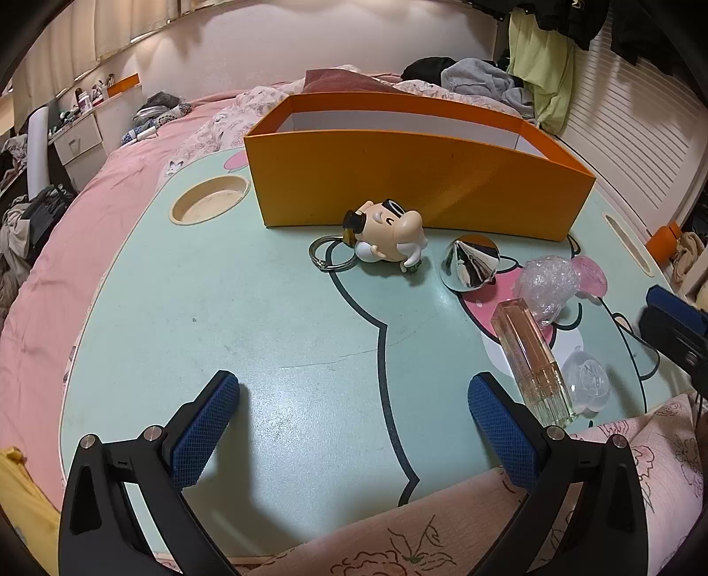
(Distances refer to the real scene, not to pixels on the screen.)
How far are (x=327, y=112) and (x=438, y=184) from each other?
14.1 cm

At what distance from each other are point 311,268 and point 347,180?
0.054m

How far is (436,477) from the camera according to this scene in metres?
0.088

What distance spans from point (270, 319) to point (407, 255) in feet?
0.252

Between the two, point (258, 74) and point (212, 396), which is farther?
point (258, 74)

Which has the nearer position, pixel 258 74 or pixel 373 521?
pixel 373 521

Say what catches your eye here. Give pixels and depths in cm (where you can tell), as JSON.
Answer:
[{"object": "cartoon figure keychain", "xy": [385, 231], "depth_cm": 13.1}, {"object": "flowered pink cloth", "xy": [442, 527]}, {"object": "rectangular perfume bottle", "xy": [532, 359], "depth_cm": 10.1}]

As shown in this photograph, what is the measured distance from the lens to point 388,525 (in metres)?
0.070

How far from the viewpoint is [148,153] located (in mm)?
695

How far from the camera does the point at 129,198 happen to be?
0.511m

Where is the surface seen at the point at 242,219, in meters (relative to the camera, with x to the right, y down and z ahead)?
(-0.082, -0.057, 0.184)

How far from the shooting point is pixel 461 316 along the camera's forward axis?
0.134 meters

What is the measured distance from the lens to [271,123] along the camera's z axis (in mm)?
161

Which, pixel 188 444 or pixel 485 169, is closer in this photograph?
pixel 188 444

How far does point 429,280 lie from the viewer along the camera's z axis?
148 mm

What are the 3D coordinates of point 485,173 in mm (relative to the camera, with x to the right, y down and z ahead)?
(80, -75, 138)

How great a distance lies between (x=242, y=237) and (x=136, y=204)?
588 mm

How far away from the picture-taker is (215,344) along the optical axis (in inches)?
4.87
